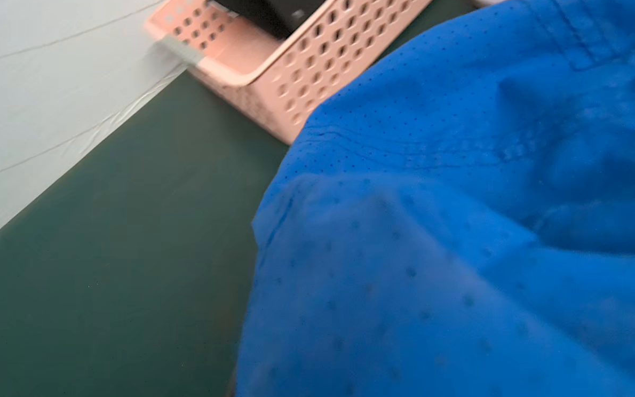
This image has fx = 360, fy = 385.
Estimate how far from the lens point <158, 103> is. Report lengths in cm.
40.0cm
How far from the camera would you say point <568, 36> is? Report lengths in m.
0.105m
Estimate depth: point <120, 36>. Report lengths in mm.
375mm
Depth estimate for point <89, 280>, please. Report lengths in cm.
29.9cm
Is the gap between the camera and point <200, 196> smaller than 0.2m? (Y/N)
N
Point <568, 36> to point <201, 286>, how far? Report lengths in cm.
24.1cm
